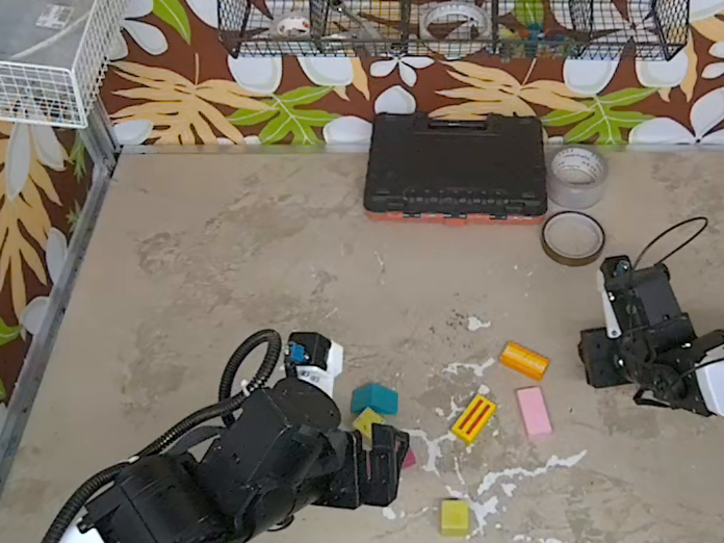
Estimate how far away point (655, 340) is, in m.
0.76
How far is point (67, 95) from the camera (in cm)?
79.5
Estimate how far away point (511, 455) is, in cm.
91.1
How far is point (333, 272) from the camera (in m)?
1.08
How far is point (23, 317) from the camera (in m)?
1.03
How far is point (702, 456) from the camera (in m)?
0.92
